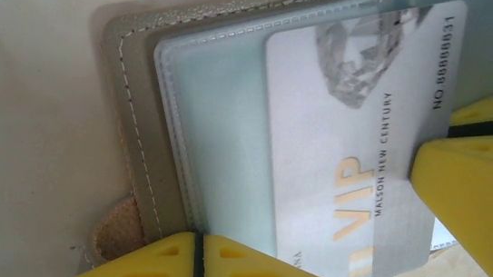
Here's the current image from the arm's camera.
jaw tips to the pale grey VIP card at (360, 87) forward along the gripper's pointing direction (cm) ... 1.3
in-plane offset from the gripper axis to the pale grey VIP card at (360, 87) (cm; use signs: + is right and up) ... (3.9, 4.1)
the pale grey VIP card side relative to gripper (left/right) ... right
